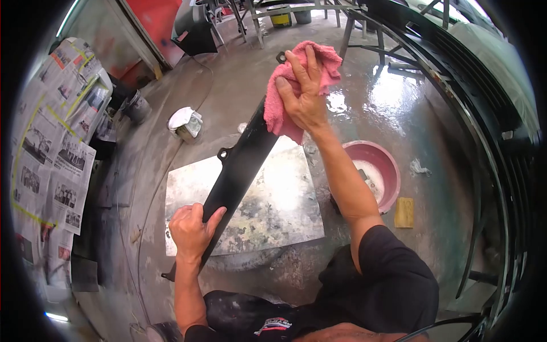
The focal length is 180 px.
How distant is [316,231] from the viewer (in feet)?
1.755

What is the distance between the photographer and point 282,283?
0.664m

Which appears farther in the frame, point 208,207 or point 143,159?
point 143,159

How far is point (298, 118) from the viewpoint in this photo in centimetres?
28.8

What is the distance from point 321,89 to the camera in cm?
27.0

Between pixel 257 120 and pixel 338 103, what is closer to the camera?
pixel 257 120

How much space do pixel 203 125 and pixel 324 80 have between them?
1.102 meters

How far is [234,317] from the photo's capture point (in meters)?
0.311

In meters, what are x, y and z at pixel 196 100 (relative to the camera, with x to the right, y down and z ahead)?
(-0.716, -0.654, 1.333)

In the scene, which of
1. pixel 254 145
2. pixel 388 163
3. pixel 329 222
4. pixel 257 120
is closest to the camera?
pixel 257 120

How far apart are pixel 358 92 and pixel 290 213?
994 millimetres

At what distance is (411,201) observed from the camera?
645 millimetres

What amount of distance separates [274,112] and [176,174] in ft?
2.287

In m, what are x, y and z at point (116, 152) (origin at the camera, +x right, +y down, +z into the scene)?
(-2.012, -0.278, 1.476)

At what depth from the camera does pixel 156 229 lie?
0.947 meters

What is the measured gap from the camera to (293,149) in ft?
2.209

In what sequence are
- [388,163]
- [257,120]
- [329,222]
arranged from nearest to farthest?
1. [257,120]
2. [388,163]
3. [329,222]

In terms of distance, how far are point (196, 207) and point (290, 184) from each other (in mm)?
377

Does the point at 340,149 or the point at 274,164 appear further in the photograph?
the point at 274,164

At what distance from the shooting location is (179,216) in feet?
1.002

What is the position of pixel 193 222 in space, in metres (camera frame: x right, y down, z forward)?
(-0.150, 0.086, 0.277)

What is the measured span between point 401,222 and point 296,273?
0.530m

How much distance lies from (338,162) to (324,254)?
509mm
